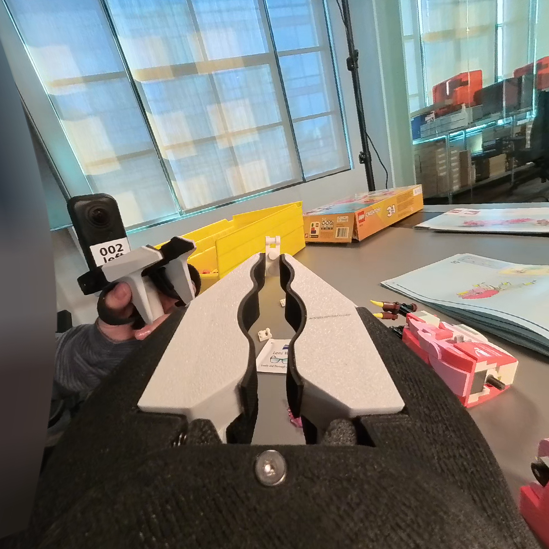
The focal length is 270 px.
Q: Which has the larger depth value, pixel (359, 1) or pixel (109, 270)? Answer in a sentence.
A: Pixel (359, 1) is the farther one.
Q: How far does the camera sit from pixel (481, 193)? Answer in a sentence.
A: It's roughly 3.5 m from the lens.
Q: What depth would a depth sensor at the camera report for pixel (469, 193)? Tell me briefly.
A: 3.6 m from the camera.
